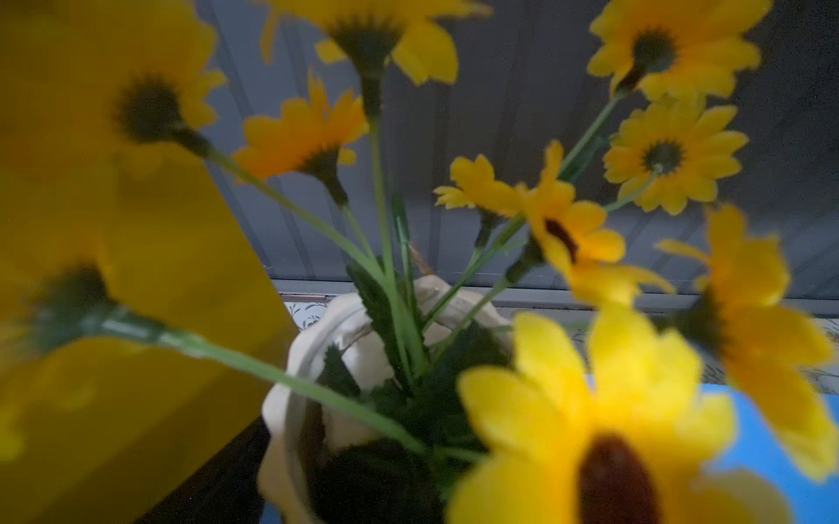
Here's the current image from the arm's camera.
Measured along the approach axis, the fingertips are short of the pot at (x=309, y=363) by 0.3 inches.
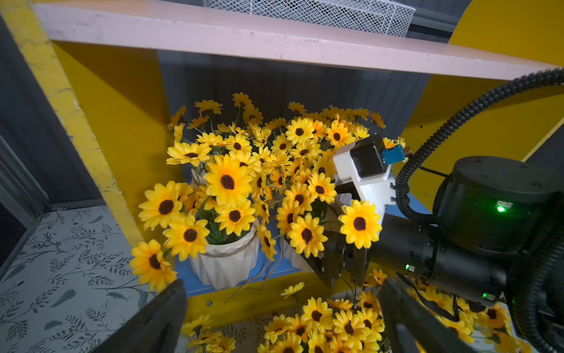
Measured along the approach axis, the fingertips are short of the shelves at (x=122, y=116) by 3.6 inches.
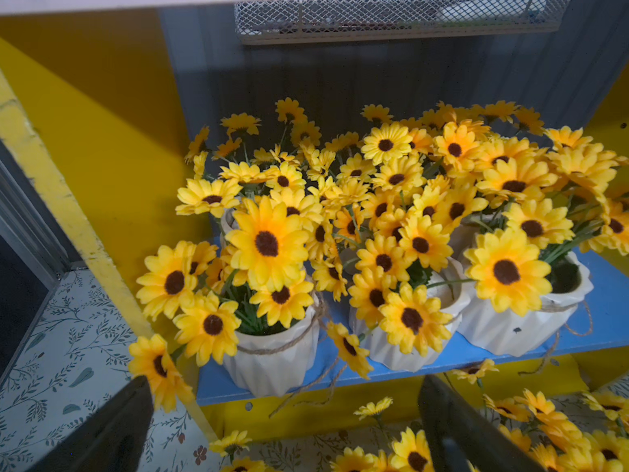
Measured along the approach axis, the fingertips are short of the blooms by 1.6 inches.
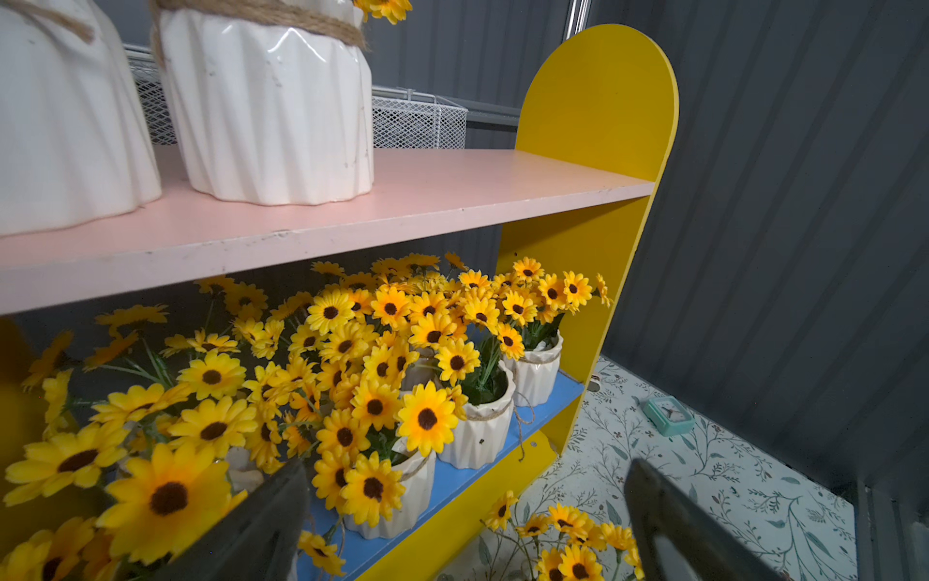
Measured along the approach axis, the fingertips are short of the pot at (x=416, y=486) by 4.1 inches.
